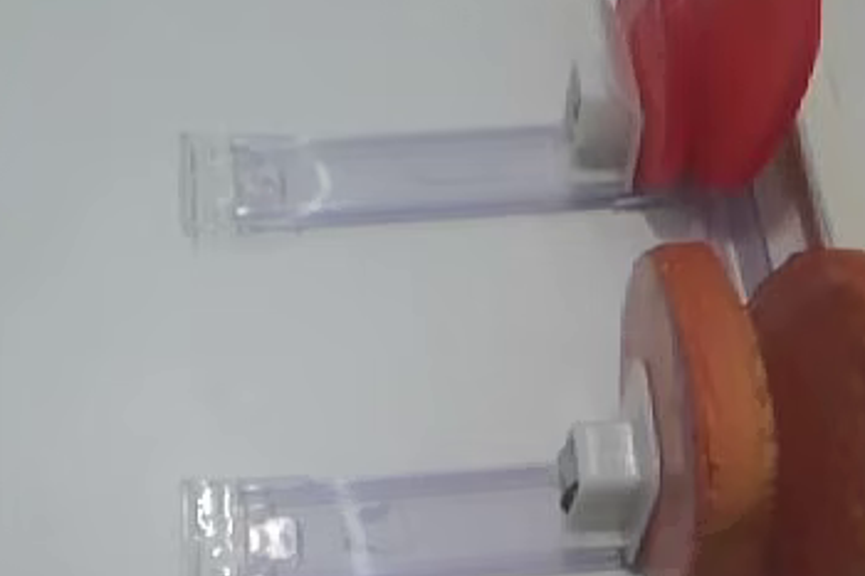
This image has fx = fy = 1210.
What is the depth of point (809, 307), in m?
0.305
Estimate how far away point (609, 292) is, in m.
0.389
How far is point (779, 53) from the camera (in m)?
0.343
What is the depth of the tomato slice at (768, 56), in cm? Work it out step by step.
Physical span ≈ 3.4 cm
Opposite edges: (699, 56), (815, 57)
Span in pixels = √((815 − 699)² + (57 − 56)²) = 116 px
Depth = focal length × physical span ÷ span in pixels = 1210 × 3.4 ÷ 116 = 35.5 cm
